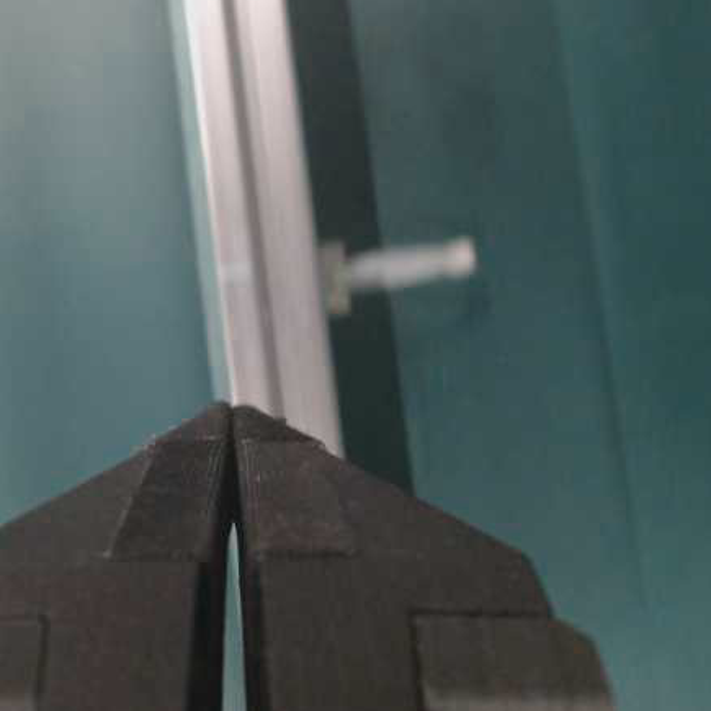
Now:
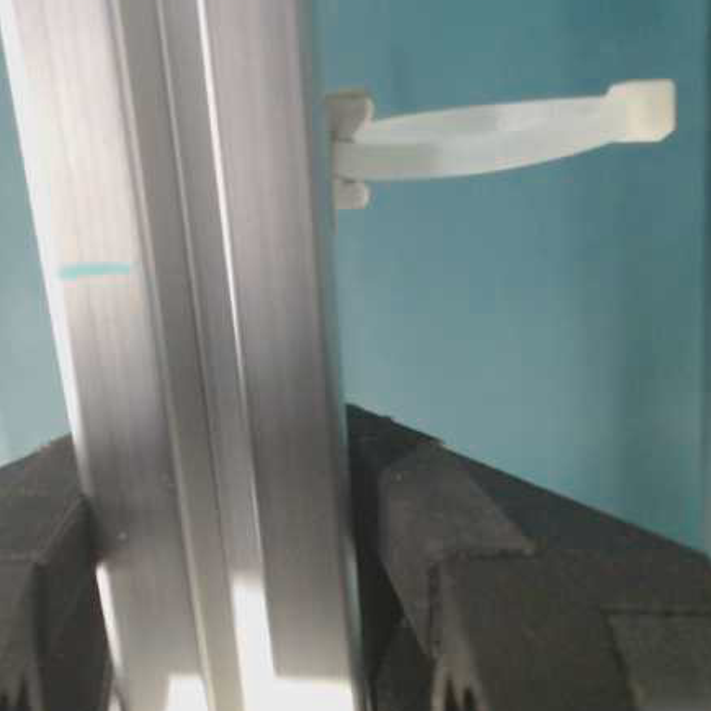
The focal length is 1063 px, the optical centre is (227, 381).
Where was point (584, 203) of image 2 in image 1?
[666, 474]
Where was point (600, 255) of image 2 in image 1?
[698, 550]
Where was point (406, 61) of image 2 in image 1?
[408, 282]
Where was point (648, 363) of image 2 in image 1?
out of view
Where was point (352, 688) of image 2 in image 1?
out of view
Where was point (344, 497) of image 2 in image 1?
moved
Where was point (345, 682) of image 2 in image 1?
out of view
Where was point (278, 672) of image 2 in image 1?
out of view
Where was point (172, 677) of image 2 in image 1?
out of view
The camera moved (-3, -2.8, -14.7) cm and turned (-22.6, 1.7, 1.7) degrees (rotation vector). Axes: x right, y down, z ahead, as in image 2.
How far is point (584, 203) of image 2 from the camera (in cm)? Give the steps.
In image 1: (666, 474)
Lens distortion: small
With the camera's turn undone = (666, 474) rotated by (22.6, -1.7, -1.7) degrees = (645, 32)
Parallax in y = 32 − 203 = -171 px
Pixels from centre = 32 − 381 = -349 px
Depth = (focal length × move down − pixels from centre × move ahead) ÷ parallax = (1063 × (-2.8) − (-349) × (-14.7)) ÷ (-171) = (-2976.4 − 5130.3) ÷ (-171) = -8106.7 ÷ (-171) = 47.4 cm
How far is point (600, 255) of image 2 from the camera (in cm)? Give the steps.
In image 1: (698, 550)
Lens distortion: small
With the camera's turn undone = (698, 550) rotated by (22.6, -1.7, -1.7) degrees = (667, 111)
Parallax in y = 111 − 255 = -144 px
Pixels from centre = 111 − 381 = -270 px
Depth = (focal length × move down − pixels from centre × move ahead) ÷ parallax = (1063 × (-2.8) − (-270) × (-14.7)) ÷ (-144) = (-2976.4 − 3969) ÷ (-144) = -6945.4 ÷ (-144) = 48.2 cm
